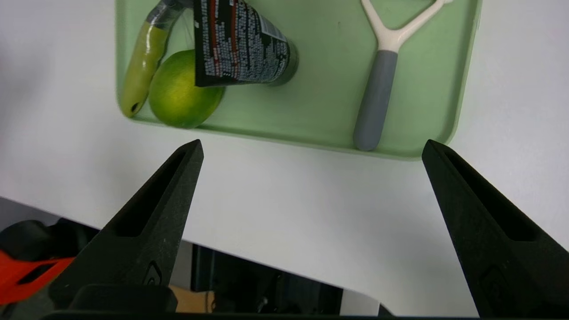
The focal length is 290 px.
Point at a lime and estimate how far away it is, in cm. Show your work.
Pixel: (182, 102)
Edges: (160, 65), (204, 120)
Size in pixels = sqrt((204 - 160)^2 + (120 - 65)^2) = 70 px
True size ≈ 6.5 cm
Distance from the camera = focal length * true size / size in pixels = 290 * 6.5 / 70 = 26.9 cm
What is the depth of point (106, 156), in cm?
40.0
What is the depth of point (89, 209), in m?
0.428
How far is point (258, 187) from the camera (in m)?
0.318
